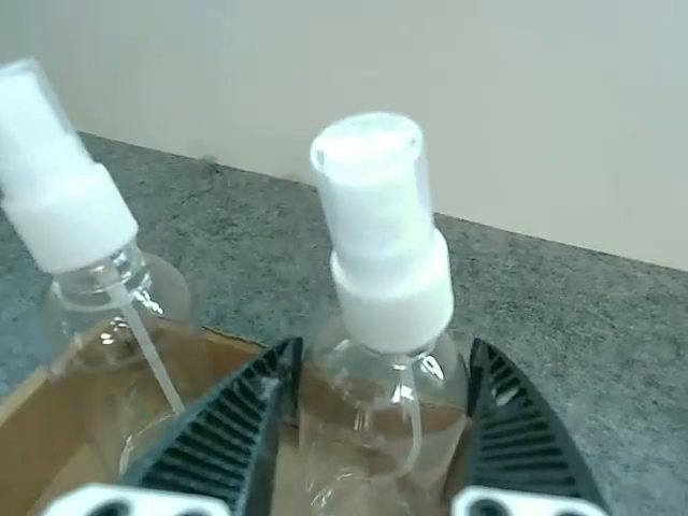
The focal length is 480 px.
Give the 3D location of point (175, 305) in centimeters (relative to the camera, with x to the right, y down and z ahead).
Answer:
(-4.9, 1.3, 13.2)

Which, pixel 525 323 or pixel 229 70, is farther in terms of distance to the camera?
pixel 229 70

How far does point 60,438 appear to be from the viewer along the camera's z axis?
0.572 feet

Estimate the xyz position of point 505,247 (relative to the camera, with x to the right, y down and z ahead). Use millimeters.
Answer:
(91, -7, 296)

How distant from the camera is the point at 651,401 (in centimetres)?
21.9

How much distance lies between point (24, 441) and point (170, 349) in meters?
0.071

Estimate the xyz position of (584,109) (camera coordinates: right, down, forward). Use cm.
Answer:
(11.9, -7.8, 25.3)

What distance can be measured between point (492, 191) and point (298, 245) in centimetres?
12.4

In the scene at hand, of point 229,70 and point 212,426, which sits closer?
point 212,426

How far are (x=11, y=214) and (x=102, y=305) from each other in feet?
0.099

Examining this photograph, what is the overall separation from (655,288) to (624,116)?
9.9 cm

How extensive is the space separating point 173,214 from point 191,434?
0.779 feet

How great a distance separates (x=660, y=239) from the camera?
28.3 centimetres

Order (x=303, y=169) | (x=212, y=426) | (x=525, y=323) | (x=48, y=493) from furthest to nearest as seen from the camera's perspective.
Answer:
(x=303, y=169) → (x=525, y=323) → (x=48, y=493) → (x=212, y=426)

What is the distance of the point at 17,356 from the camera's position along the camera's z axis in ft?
0.714

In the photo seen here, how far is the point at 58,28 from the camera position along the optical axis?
1.069 ft

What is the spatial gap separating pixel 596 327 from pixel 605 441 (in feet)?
0.217

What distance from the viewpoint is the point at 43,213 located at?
101mm

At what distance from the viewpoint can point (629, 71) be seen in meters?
0.236

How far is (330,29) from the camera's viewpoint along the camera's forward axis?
0.885 feet

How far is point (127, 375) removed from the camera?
13.3cm

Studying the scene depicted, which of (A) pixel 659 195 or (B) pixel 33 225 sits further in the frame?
(A) pixel 659 195

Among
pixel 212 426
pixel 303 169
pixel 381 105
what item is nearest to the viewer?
pixel 212 426
